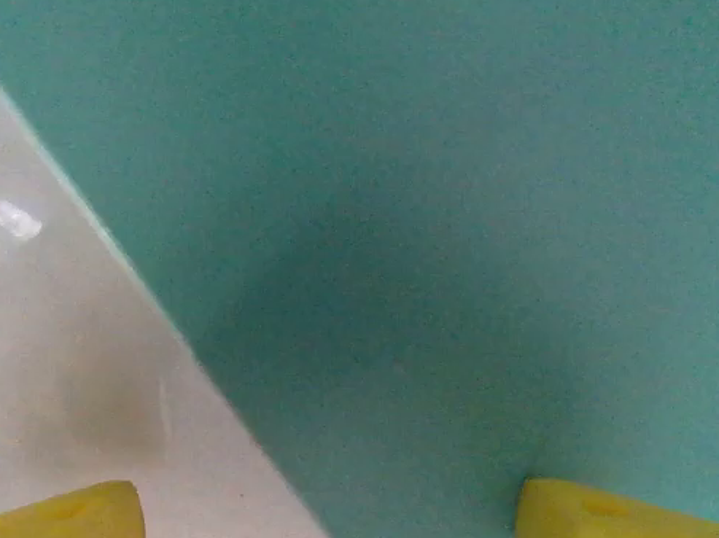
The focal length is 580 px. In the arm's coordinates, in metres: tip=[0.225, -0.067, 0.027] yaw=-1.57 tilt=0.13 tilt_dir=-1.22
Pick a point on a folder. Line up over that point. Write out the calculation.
Folder: at (509, 165)
Going straight down, the gripper lands at: (320, 457)
Offset right in the image ≈ 0.029 m
Offset up in the image ≈ 0.052 m
Image right, in the arm's axes = (cos(yaw), sin(yaw)) = (cos(-1.57), sin(-1.57)) = (0.001, -1.000)
Image up, in the arm's axes = (-sin(yaw), cos(yaw)) = (1.000, 0.001)
Move = offset right * image right + offset up * image up = 0.029 * (0.001, -1.000) + 0.052 * (1.000, 0.001) = (0.052, -0.029) m
Target = tip + move = (0.225, -0.067) + (0.052, -0.029) = (0.277, -0.096) m
Length of the move = sqrt(0.052^2 + (-0.029)^2) = 0.060 m
Lined up before moving (within 0.02 m)? 0.060 >= 0.02, so no
